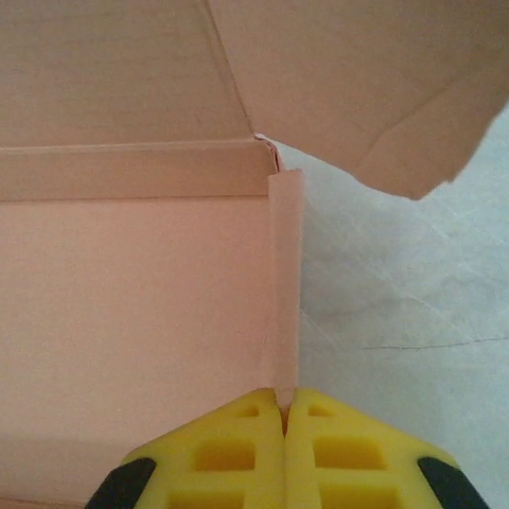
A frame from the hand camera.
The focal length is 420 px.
the paper box at (103, 308) forward separation from the gripper tips along the tool axis: 3.9 cm.
the paper box at (103, 308) sideways correction: Left by 5.5 cm.
